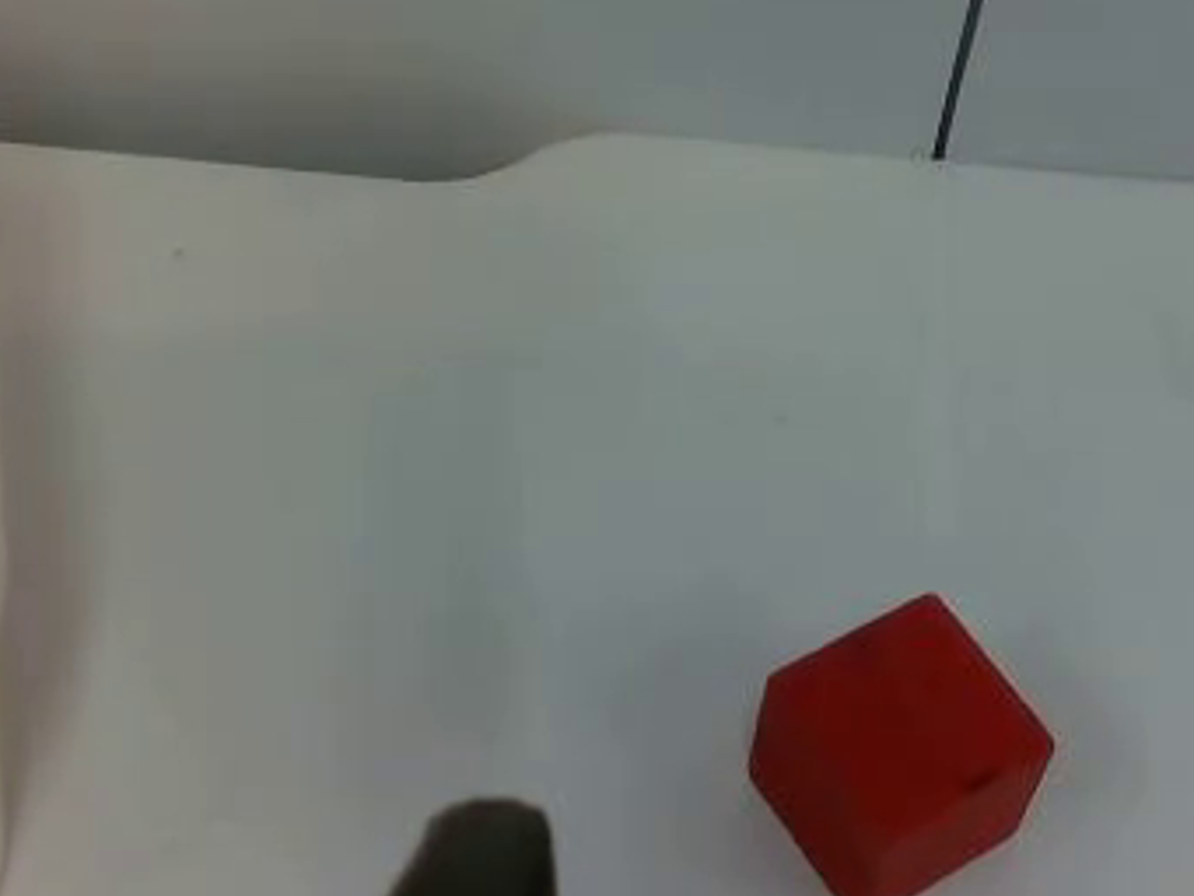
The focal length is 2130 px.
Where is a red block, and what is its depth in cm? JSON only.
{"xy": [901, 757], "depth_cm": 49.8}
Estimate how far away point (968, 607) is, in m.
0.590
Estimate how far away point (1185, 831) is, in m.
0.549
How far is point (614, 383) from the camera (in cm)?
63.5
